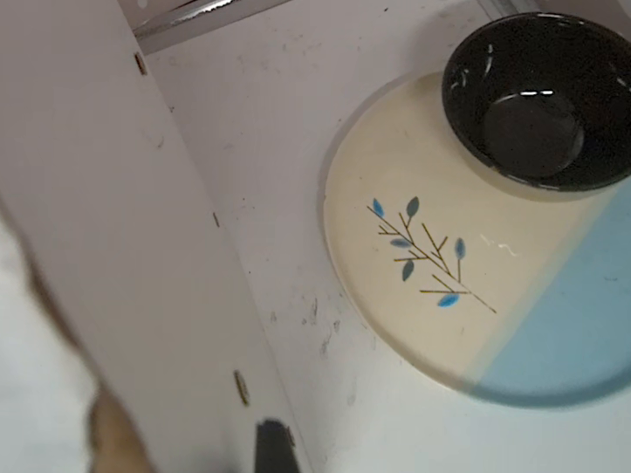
Looking through the camera, the point at (421, 270) is about 396 mm away.
From the lens, the point at (563, 407) is about 370 mm away.
Straight-line distance, the point at (354, 386) to the point at (421, 270): 78 mm.
From where the picture was taken, the point at (339, 362) is about 386 mm away.
The distance from the camera to the point at (587, 156) comes out to 391 mm.
The distance from the camera to the point at (320, 197) comes out to 422 mm.
The point at (452, 211) appears at a camera distance of 407 mm.
